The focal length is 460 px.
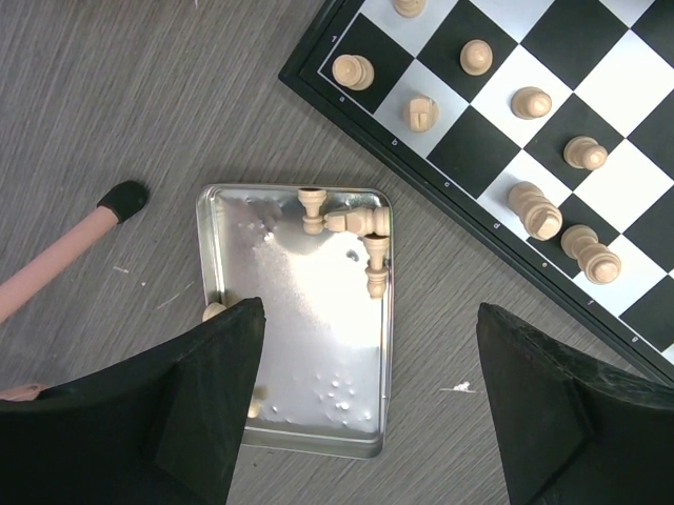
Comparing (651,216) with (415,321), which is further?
(415,321)

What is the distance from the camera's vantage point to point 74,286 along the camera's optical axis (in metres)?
0.34

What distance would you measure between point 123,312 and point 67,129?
4.99 inches

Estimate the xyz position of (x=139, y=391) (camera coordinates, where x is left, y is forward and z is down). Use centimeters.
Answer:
(3.2, 7.7, 2.3)

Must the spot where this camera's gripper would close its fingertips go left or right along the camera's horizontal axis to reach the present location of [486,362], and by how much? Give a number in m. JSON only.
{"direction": "right", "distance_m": 0.035}

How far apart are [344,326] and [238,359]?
0.602ft

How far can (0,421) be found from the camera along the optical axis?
0.160 feet

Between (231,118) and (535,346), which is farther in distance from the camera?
(231,118)

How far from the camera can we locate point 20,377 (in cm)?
37.6

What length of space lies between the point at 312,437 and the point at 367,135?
0.23 metres

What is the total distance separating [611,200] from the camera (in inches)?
8.85

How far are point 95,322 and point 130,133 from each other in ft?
0.47

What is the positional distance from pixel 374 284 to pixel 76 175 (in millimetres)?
205

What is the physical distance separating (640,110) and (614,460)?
208 mm

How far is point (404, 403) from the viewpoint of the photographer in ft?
1.03

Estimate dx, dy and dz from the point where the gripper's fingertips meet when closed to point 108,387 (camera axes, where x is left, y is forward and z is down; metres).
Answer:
(0.048, -0.071, 0.004)

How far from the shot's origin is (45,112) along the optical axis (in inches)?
11.70

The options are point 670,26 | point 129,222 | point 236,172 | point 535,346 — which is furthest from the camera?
point 129,222

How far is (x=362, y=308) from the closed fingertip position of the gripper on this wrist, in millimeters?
149

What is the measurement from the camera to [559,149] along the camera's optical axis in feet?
0.73

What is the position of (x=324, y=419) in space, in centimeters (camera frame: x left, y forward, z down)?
(0.8, 33.2, 12.1)

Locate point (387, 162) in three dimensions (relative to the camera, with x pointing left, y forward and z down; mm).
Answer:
(-27, 242, -48)

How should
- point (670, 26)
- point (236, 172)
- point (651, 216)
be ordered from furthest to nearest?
point (236, 172), point (651, 216), point (670, 26)

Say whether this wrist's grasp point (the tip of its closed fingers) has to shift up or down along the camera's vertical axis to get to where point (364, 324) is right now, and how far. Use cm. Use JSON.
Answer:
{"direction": "down", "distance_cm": 2.9}

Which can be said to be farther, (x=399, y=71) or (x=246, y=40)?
(x=246, y=40)

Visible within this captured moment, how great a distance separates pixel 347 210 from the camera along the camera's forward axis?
0.27 meters

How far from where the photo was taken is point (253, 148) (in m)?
0.28
